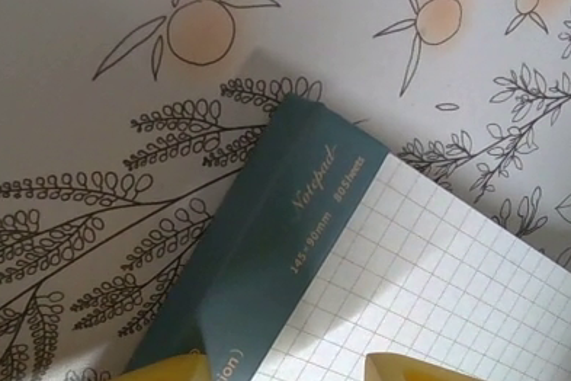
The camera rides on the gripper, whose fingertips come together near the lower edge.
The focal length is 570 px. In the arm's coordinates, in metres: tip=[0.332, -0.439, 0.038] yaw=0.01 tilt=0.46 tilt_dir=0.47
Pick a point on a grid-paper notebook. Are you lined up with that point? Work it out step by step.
Grid-paper notebook: at (334, 258)
Going straight down, the gripper lands at: (270, 357)
Gap right in the picture: about 0.012 m
Gap up in the picture: about 0.017 m
Picture right, in the arm's axes = (cos(yaw), sin(yaw)) = (cos(0.01), sin(0.01)) = (1.000, 0.010)
Picture up, in the arm's axes = (-sin(yaw), cos(yaw)) = (-0.010, 1.000)
Move = gap right * picture right + gap up * picture up = 0.012 * (1.000, 0.010) + 0.017 * (-0.010, 1.000) = (0.012, 0.017) m
Target = tip + move = (0.332, -0.439) + (0.012, 0.017) = (0.344, -0.422) m
Distance to move = sqrt(0.012^2 + 0.017^2) = 0.021 m
Lined up (within 0.02 m)? 0.021 >= 0.02, so no
